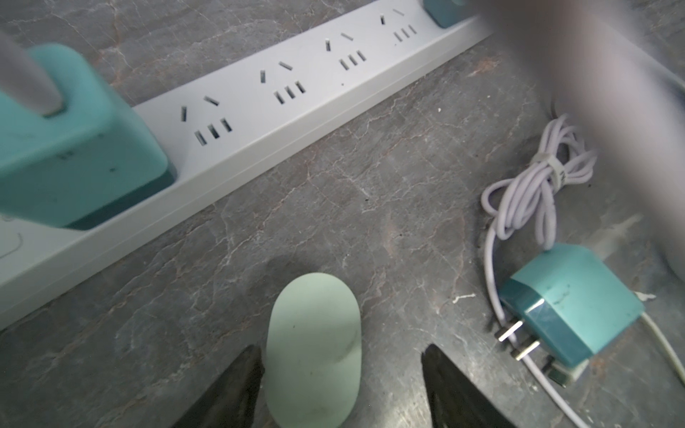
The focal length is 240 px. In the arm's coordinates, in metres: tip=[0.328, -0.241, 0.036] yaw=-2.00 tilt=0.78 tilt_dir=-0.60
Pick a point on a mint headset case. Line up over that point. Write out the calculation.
Mint headset case: pixel (312, 345)
Where the gripper would land: (339, 350)
Gap right in the picture ≈ -0.012 m
Gap up in the picture ≈ 0.002 m
Picture right, in the arm's axes = (cos(yaw), sin(yaw)) = (cos(-2.00), sin(-2.00)) = (-0.416, -0.909)
Picture up, in the arm's axes = (-sin(yaw), cos(yaw)) = (0.909, -0.416)
Move = gap right × picture right + gap up × picture up = -0.012 × (-0.416, -0.909) + 0.002 × (0.909, -0.416) = (0.007, 0.010) m
Target = tip + move = (0.328, -0.241) + (0.007, 0.010) = (0.335, -0.231) m
Distance to move = √(0.007² + 0.010²) = 0.012 m
Lined up before the move (within 0.02 m)? 0.012 < 0.02, so yes
